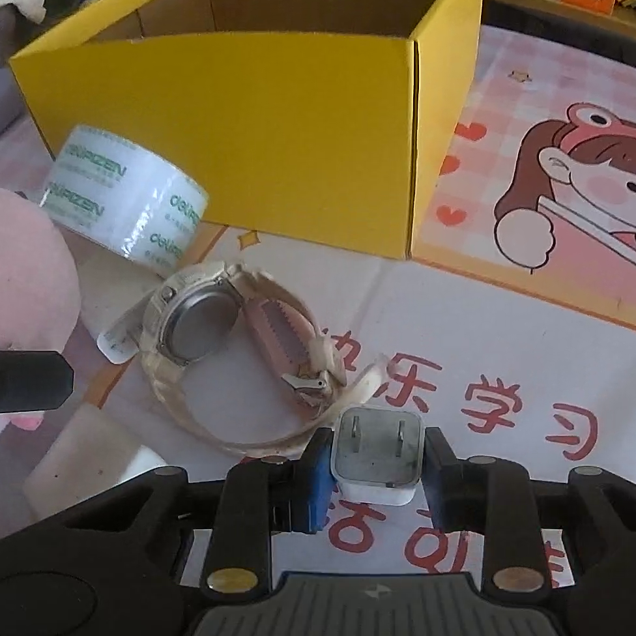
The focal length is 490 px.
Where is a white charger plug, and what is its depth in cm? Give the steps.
Position in the image: (378, 464)
Endpoints: (372, 504), (381, 408)
Apparent size = sqrt((381 - 372)^2 + (504 - 408)^2) = 96 px
Real size: about 2.7 cm
Distance from the camera = focal length * real size / apparent size = 490 * 2.7 / 96 = 13.8 cm
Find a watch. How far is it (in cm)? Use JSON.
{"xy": [235, 360], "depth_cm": 21.7}
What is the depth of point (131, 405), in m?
0.20
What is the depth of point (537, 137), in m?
0.31
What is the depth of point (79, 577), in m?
0.05
